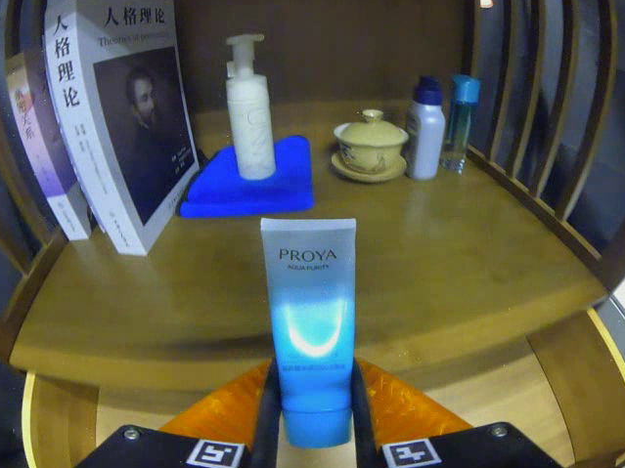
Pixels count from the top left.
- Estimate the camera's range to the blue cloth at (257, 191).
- 317 millimetres
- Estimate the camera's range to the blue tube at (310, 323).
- 117 millimetres
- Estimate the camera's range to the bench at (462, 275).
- 242 millimetres
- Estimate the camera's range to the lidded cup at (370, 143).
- 319 millimetres
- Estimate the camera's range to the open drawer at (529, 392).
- 239 millimetres
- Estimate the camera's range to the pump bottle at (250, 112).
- 294 millimetres
